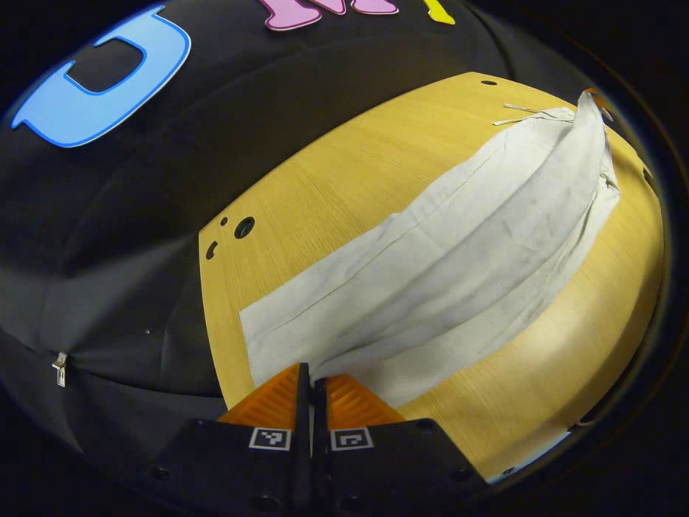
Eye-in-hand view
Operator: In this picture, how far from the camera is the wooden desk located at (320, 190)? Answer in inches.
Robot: Estimated at 17.1 in.
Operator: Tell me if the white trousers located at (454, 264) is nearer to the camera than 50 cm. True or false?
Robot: True
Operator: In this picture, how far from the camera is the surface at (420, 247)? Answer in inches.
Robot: Looks like 10.5 in.
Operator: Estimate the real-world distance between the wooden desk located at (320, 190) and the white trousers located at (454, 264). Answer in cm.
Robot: Straight line: 30.4 cm.
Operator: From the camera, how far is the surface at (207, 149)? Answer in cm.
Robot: Roughly 39.9 cm.
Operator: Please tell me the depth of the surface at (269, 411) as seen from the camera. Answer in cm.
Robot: It's roughly 7.4 cm from the lens.
